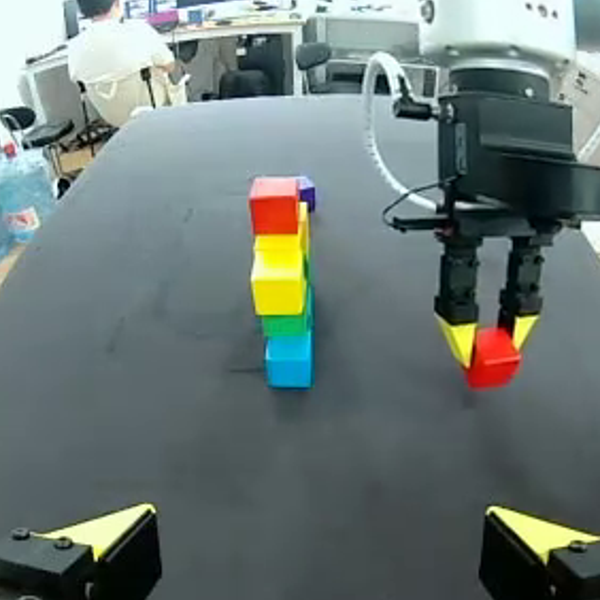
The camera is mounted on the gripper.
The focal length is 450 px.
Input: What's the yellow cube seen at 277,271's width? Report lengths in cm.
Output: Approx. 3.3 centimetres.
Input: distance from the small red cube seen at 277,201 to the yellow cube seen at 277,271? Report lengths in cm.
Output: Approx. 4.8 centimetres.
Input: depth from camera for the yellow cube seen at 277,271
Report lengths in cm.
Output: Approx. 27.7 centimetres.
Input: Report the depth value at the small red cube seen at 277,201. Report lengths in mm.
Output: Approx. 280 millimetres.
